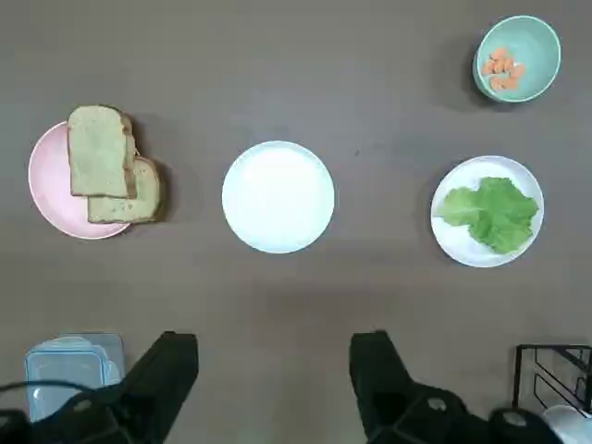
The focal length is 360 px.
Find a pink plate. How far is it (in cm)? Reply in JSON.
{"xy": [51, 189], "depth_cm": 60.6}
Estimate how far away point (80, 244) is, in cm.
63.2
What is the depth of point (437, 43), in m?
0.572
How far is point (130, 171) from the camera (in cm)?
56.6
